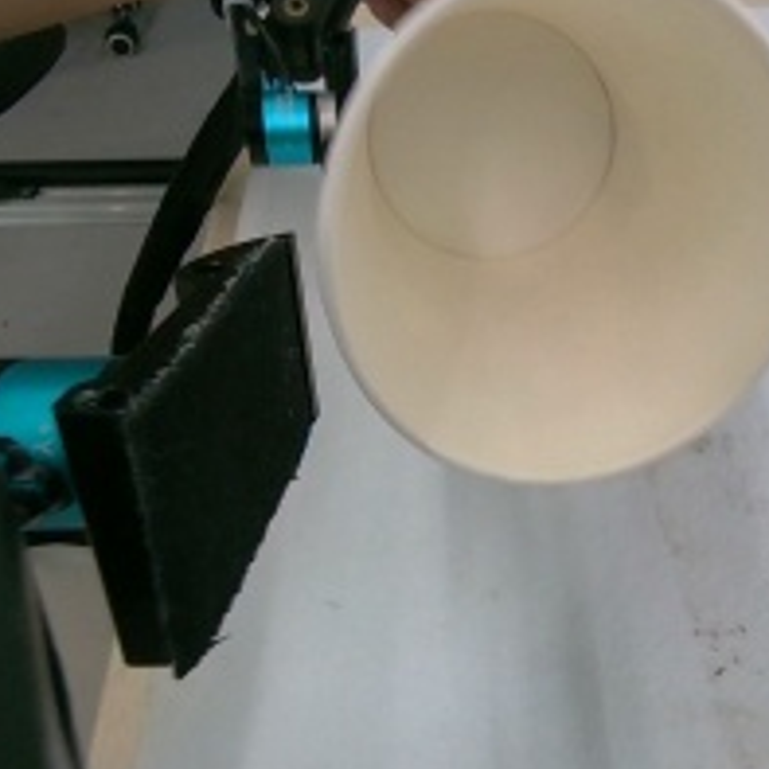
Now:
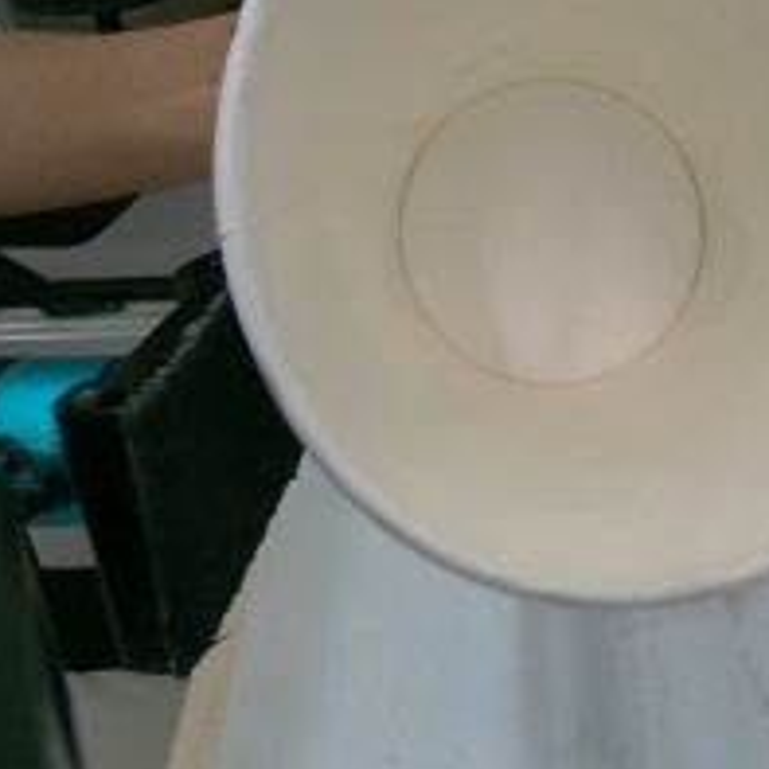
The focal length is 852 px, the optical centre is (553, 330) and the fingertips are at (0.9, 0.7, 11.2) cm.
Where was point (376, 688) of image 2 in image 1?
[316, 541]
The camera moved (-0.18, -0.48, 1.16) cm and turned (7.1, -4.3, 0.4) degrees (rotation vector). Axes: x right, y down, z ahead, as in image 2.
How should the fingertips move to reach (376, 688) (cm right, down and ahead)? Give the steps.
Same point in image 1: (316, 541)
Lens distortion: small
With the camera's turn undone = (316, 541) rotated by (-7.1, 4.3, -0.4) degrees = (378, 654)
Shift in y = 654 - 688 = -34 px
Pixels from centre = 654 - 330 = 324 px
Depth = (focal length * move down - pixels from centre * move ahead) / shift = (852 * (-0.48) - 324 * 1.16) / (-34) = (-408.96 - 375.84) / (-34) = -784.8 / (-34) = 23.1 cm
Right of the camera = (x - centre x) * depth / focal length = (376 - 553) * 23.1 / 852 = -4.8 cm
Down from the camera = (y - centre y) * depth / focal length = (688 - 330) * 23.1 / 852 = 9.7 cm
From the fingertips = (right, down, depth) - fingertips = (-4.8, 9.7, 23.1) - (0.9, 0.7, 11.2) = (-5.7, 9.0, 11.9) cm
Would the fingertips close on that exact spot? no
